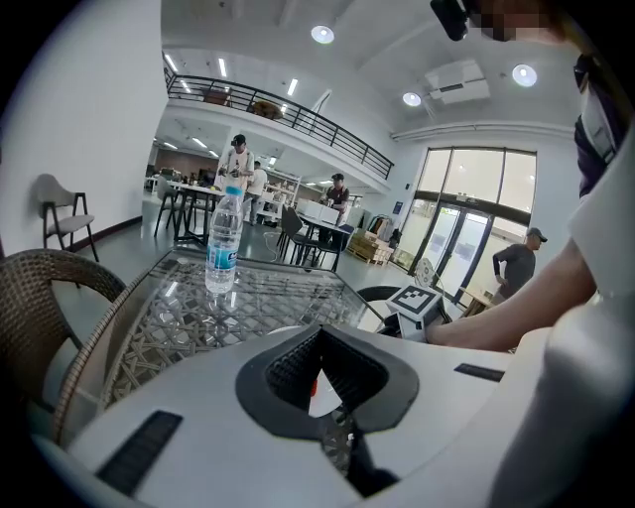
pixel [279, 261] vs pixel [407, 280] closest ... pixel [279, 261]
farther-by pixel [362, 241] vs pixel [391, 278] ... 0.9 meters
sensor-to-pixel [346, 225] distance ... 2.1 meters
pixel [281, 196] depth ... 3.8 meters
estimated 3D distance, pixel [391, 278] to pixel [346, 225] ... 1.8 meters
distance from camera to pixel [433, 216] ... 3.4 meters
